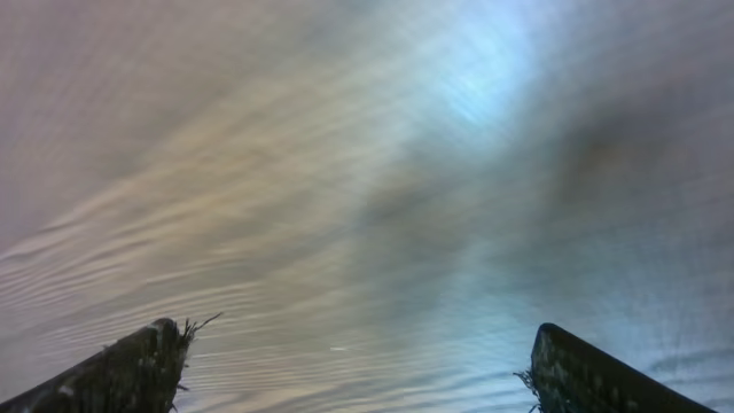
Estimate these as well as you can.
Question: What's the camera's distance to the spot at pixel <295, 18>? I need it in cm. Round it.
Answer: 17 cm

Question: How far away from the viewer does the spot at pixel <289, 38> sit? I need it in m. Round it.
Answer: 0.17 m

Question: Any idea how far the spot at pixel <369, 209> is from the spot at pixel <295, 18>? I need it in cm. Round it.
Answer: 9 cm

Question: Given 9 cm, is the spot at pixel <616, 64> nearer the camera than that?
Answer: no

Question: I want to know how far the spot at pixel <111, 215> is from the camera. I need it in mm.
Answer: 261 mm

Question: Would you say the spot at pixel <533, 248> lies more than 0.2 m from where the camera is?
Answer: no

